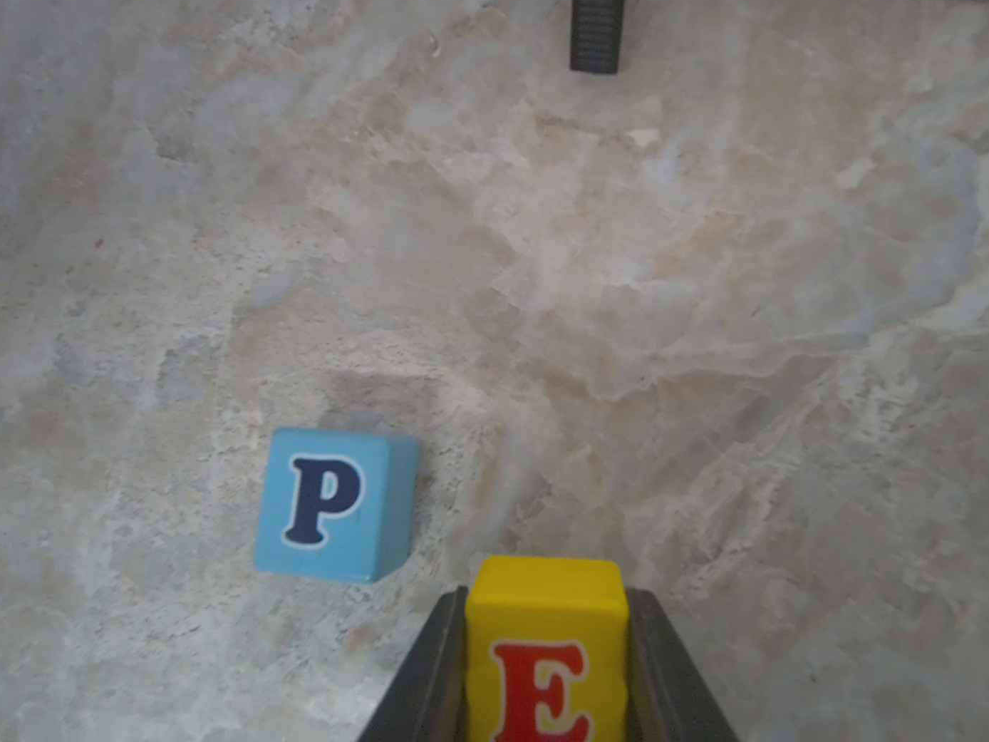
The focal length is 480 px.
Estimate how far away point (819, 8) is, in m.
0.135
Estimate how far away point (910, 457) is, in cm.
11.4
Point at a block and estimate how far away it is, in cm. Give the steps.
Pixel: (335, 514)
Endpoints: (263, 498), (412, 512)
Size in the image = √((412 − 263)² + (512 − 498)²) = 150 px
True size ≈ 3.3 cm
Depth = focal length × true size ÷ size in the image = 480 × 3.3 ÷ 150 = 10.6 cm
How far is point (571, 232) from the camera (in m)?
0.132
